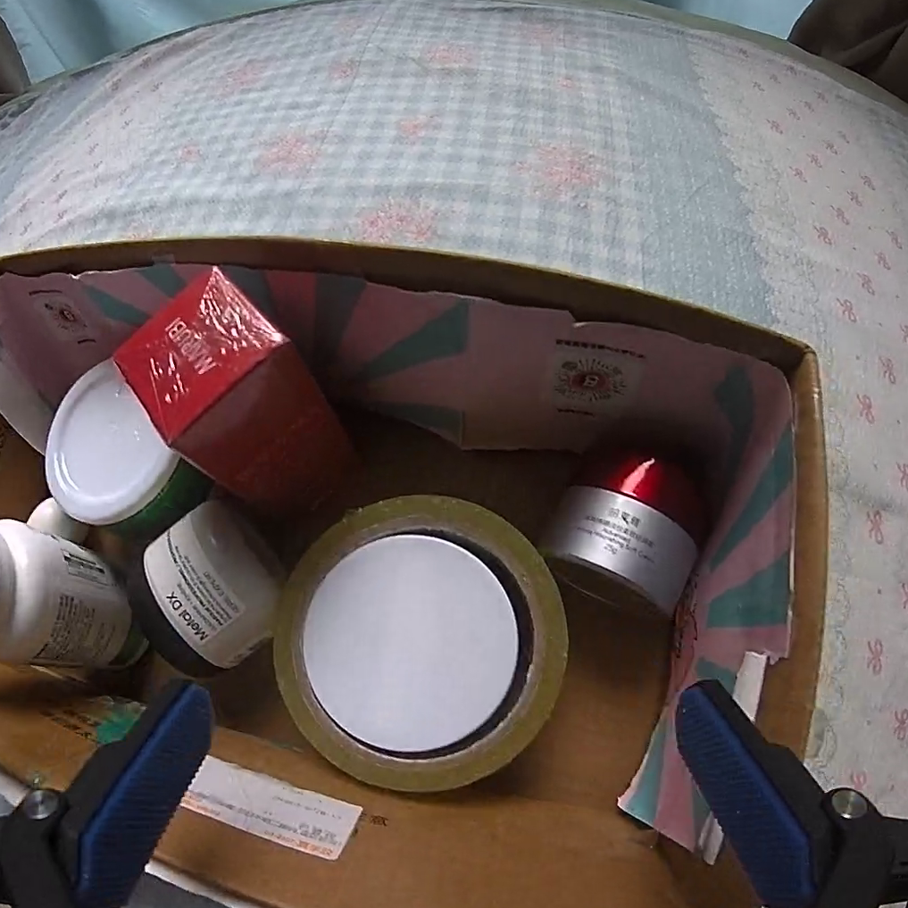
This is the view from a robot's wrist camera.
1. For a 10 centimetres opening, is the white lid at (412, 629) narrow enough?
Yes
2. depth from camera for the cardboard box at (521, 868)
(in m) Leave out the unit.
0.131
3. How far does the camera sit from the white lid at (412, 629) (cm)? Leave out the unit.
16.6
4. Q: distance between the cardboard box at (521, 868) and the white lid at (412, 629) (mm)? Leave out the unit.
79
